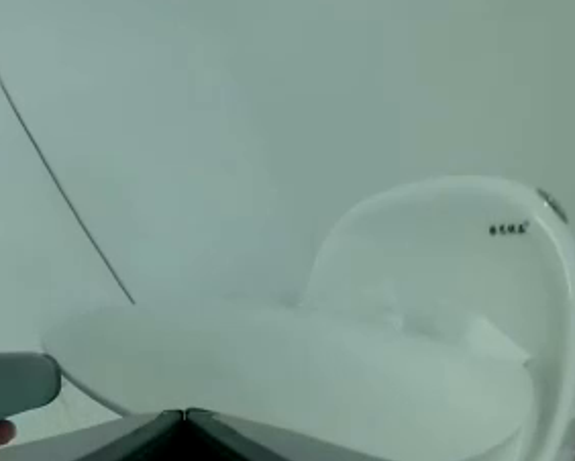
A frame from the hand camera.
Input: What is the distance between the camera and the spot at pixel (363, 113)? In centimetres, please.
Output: 76.7
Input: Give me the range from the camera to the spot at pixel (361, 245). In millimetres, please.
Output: 505
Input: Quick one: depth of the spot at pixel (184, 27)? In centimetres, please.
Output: 96.2
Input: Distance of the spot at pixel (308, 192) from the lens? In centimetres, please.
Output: 101.4
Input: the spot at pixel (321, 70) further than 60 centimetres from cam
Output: yep
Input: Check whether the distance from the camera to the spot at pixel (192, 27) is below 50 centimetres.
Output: nope
